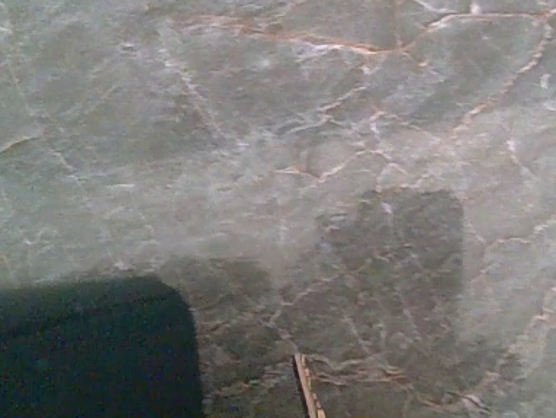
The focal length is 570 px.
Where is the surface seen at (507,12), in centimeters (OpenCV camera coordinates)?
(4.6, -4.0, 11.1)

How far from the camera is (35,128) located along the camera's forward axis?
0.423ft

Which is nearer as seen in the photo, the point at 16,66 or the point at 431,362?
the point at 431,362

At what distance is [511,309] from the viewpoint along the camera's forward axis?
10.7 centimetres

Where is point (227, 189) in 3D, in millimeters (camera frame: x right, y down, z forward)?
(-10, -4, 120)

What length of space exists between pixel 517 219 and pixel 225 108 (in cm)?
6.4

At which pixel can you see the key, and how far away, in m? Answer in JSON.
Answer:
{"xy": [304, 388], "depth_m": 0.113}

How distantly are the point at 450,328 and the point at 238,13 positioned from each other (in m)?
0.078

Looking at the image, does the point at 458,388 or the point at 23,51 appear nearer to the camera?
the point at 458,388

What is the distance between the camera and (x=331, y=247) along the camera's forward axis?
11.5 centimetres

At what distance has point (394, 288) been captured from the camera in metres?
0.112

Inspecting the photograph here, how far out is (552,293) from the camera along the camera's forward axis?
10.6cm

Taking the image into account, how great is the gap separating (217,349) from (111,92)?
0.059m

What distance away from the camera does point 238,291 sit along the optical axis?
11.8cm

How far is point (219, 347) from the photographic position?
0.118 metres

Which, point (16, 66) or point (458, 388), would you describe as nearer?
point (458, 388)

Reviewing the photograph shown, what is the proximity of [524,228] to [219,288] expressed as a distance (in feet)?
0.207

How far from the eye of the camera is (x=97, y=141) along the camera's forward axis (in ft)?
0.413
